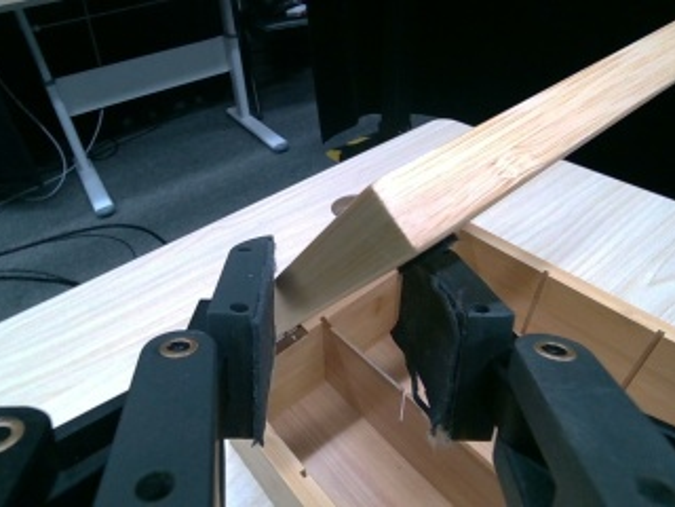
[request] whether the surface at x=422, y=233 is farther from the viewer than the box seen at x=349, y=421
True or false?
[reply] False.
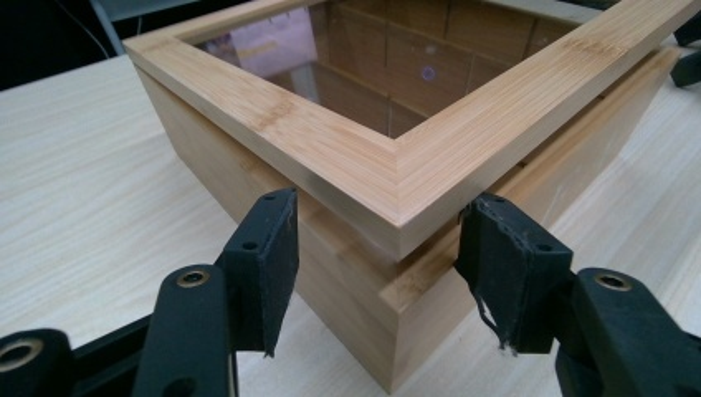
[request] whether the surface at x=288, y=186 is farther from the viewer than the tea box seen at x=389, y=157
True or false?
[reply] True.
